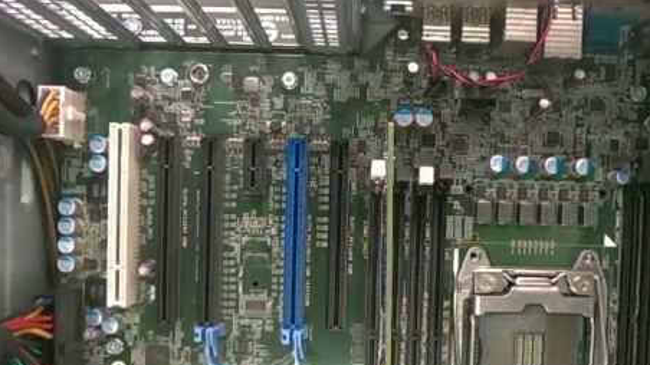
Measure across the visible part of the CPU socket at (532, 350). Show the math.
Physical size ~ 7.4 cm
Edges: (458, 350), (607, 350)
Apparent size = 607 - 458 = 149 px
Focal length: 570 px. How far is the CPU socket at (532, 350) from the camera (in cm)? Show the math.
Distance = focal length * physical size / apparent size = 570 * 7.4 / 149 = 28.3 cm
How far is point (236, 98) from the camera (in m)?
0.274
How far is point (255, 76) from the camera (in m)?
0.274
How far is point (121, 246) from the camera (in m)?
0.261
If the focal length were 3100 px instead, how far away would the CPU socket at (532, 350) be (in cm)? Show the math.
Distance = focal length * physical size / apparent size = 3100 * 7.4 / 149 = 154.0 cm
